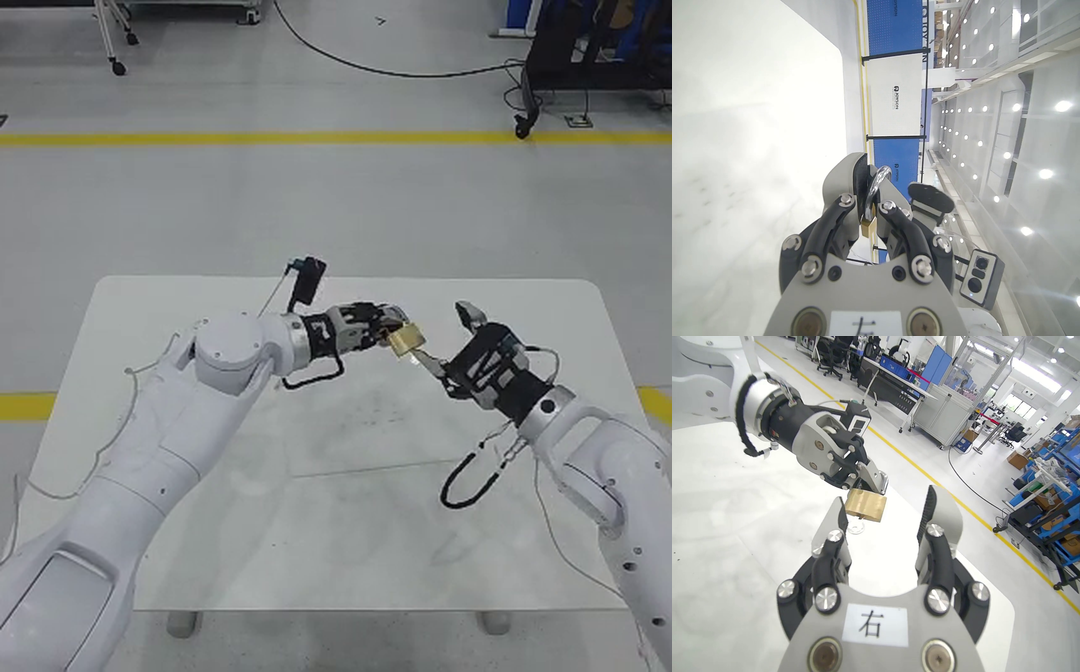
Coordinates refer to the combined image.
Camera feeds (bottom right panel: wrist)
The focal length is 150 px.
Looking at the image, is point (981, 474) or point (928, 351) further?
point (928, 351)

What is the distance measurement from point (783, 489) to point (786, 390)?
0.279 meters

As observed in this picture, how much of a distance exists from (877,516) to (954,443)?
4249 mm

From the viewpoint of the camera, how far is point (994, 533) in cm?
191.0

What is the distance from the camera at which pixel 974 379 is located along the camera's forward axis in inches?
103.46

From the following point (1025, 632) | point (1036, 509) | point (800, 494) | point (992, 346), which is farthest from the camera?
point (992, 346)

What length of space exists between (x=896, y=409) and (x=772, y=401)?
13.897 ft

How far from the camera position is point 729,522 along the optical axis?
0.287 metres

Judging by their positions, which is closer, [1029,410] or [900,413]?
[900,413]

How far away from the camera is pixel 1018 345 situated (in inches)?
74.37

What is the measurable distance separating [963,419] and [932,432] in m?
0.621

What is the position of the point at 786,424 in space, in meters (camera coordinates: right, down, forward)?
(-0.103, -0.079, 0.164)

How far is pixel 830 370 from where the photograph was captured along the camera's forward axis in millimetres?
3605

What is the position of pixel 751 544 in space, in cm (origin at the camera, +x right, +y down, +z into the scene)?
(-25.0, 9.7, 27.7)

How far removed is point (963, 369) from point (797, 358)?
13.329 ft

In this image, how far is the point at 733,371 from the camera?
0.452 ft

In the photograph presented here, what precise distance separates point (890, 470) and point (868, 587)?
180.4cm

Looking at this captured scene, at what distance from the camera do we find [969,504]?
87.02 inches

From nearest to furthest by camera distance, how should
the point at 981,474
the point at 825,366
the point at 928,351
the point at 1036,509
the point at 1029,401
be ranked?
the point at 1036,509, the point at 981,474, the point at 825,366, the point at 1029,401, the point at 928,351

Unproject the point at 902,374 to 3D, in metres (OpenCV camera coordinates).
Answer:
(0.408, -2.133, 2.613)

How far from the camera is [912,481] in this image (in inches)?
80.25

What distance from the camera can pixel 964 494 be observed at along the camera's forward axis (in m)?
2.349

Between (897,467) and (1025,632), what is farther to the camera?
(897,467)
